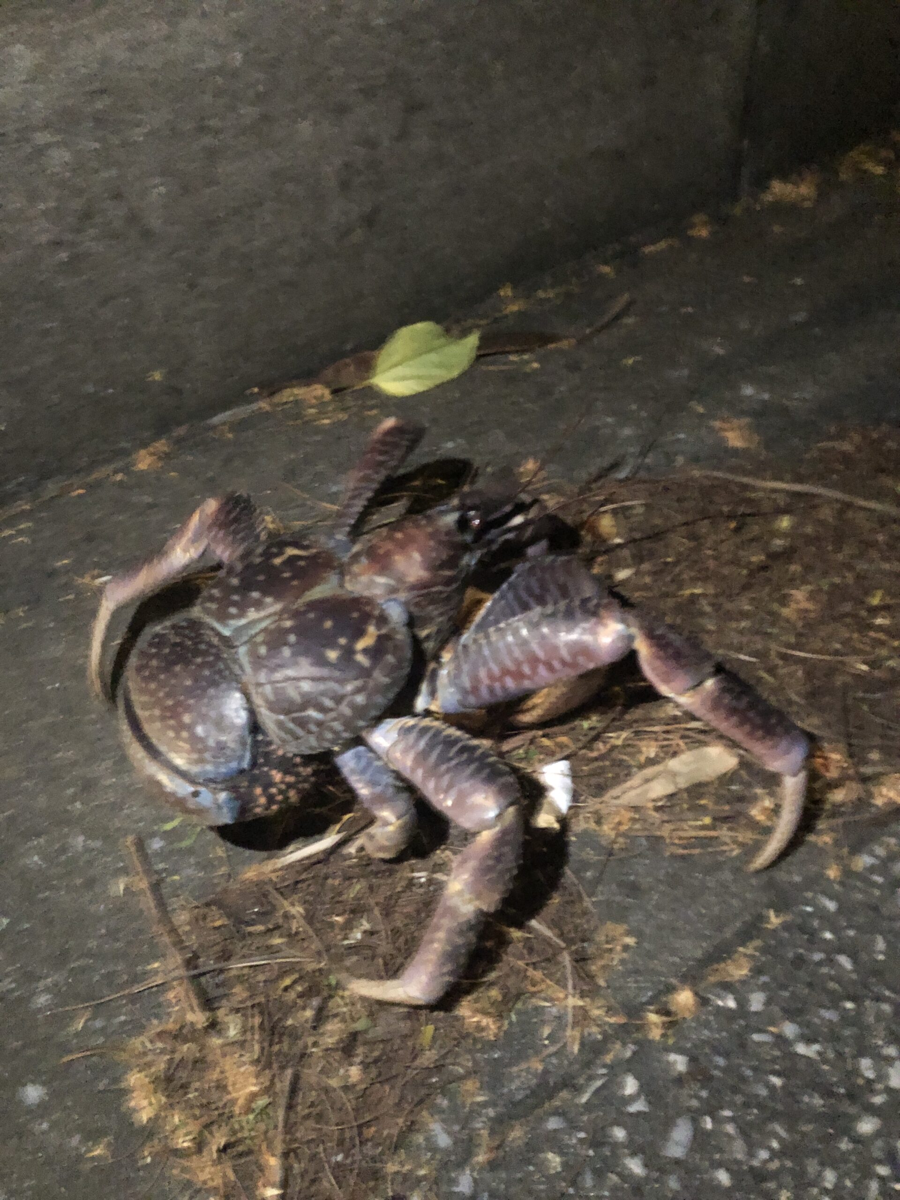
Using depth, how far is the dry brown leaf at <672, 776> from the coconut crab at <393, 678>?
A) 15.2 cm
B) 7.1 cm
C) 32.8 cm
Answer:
A
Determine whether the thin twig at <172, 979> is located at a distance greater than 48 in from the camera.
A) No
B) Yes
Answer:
A
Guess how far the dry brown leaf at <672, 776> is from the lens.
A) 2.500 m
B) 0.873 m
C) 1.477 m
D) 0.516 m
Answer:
D
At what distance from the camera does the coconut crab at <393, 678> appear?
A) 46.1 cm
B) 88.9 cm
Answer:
A
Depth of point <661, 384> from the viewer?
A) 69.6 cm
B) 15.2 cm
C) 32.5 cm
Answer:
A
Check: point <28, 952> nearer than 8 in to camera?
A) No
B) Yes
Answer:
A
